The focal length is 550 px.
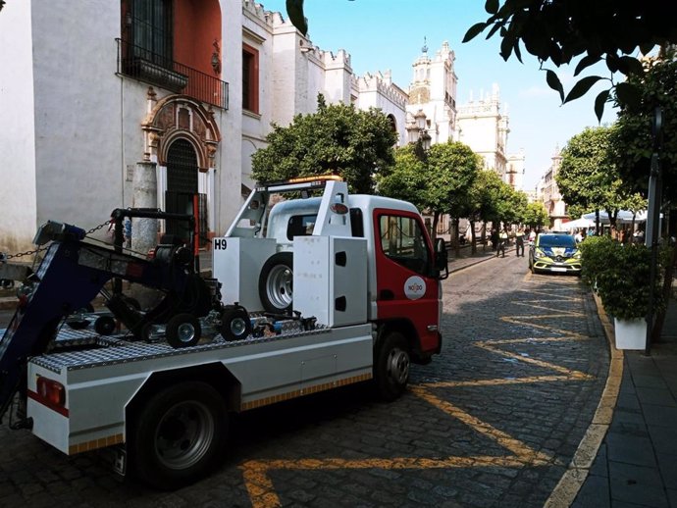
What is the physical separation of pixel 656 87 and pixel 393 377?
5.82 m

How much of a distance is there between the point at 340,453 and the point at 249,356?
117 centimetres

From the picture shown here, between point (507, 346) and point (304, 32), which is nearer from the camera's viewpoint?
point (304, 32)

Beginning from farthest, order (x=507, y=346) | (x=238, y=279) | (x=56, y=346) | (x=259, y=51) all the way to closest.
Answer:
(x=259, y=51) > (x=507, y=346) > (x=238, y=279) > (x=56, y=346)

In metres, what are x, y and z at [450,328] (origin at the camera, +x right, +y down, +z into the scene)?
(2.22, 1.46, 10.79)

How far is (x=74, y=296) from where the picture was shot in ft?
12.6

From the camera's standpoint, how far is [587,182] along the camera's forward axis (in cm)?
2064

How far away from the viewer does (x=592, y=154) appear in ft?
68.3

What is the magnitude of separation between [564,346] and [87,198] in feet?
40.9

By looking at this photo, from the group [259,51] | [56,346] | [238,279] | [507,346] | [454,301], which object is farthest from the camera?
[259,51]

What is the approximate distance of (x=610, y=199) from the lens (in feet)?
66.4

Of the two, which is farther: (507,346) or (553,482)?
(507,346)

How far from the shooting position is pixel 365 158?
16.5 meters

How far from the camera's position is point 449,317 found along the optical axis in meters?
12.1

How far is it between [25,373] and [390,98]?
37132 mm

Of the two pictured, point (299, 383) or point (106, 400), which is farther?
point (299, 383)

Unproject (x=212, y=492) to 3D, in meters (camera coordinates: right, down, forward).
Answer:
(-0.89, 1.70, 3.88)

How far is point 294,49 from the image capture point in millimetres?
25188

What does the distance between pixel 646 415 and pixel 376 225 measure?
3.30 m

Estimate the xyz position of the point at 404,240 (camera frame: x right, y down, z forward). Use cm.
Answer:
(76, -15, 625)

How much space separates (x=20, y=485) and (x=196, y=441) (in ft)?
4.19

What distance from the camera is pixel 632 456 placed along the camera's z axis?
4418 millimetres

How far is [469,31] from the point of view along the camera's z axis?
9.51 ft
